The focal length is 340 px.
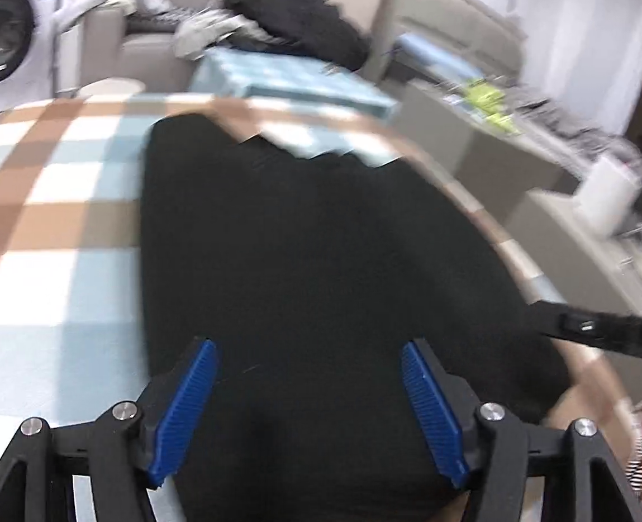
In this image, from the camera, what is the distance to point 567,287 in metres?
0.415

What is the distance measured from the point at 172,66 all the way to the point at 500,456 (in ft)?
5.662

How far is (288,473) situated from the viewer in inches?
5.75

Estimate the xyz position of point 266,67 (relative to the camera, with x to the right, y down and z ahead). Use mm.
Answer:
(-203, -741, 1157)

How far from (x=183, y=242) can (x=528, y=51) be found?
492.5 centimetres

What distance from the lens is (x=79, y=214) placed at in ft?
0.791

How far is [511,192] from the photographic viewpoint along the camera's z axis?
926 millimetres

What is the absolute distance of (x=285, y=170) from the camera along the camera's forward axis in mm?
344

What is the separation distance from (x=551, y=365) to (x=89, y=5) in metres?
1.804

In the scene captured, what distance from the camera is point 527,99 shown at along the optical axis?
2331mm

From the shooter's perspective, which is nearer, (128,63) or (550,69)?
(128,63)

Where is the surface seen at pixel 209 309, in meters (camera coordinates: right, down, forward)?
(-0.069, 0.031, 0.205)

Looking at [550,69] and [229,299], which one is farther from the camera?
[550,69]

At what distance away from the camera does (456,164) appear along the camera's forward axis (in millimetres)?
830

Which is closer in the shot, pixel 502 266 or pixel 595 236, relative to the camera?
pixel 502 266

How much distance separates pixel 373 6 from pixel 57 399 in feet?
10.686

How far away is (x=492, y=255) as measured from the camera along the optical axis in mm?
331

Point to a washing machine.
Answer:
[5,36]
